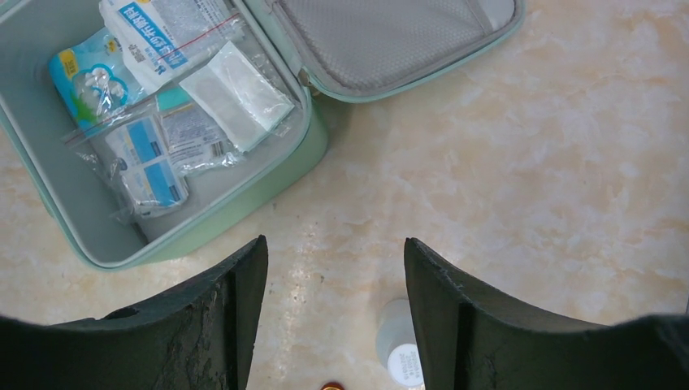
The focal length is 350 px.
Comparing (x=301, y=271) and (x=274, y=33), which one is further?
(x=301, y=271)

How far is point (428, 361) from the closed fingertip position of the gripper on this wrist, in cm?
5.8

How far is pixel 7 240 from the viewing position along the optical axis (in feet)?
1.236

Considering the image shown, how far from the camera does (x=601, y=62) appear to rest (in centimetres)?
32.1

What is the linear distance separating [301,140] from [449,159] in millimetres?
148

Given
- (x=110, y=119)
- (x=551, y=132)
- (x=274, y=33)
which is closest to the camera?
(x=274, y=33)

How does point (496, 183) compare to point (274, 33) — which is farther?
point (496, 183)

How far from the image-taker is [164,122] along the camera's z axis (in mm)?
348

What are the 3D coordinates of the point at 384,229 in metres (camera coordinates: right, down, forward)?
(0.038, 0.030, 0.333)

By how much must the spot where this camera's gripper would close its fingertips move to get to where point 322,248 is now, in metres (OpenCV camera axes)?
(-0.018, 0.028, 0.190)

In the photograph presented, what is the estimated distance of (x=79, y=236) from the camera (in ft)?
0.919

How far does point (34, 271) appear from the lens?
0.371 m

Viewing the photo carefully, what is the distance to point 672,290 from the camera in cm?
30.2

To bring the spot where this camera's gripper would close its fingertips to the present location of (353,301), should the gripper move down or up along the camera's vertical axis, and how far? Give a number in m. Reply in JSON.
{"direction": "down", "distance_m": 0.078}

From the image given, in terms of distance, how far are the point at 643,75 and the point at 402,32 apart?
229 millimetres

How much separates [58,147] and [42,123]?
0.027 m

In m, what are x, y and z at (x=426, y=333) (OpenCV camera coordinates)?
(0.026, 0.043, 0.110)

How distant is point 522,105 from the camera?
327 mm

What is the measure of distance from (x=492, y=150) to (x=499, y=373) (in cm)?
29.7

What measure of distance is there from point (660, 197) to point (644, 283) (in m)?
0.078

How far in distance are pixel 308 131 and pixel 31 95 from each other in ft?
0.917

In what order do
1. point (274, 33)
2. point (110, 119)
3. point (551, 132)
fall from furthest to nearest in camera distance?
point (110, 119), point (551, 132), point (274, 33)

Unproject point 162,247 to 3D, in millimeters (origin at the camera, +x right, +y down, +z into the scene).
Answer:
(-141, 39, 271)

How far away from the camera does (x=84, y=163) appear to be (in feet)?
1.109

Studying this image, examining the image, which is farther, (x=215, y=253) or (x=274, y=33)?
(x=215, y=253)

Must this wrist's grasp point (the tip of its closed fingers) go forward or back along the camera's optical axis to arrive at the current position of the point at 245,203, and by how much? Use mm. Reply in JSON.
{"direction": "forward", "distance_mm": 151}

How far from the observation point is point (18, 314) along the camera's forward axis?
36.9 cm
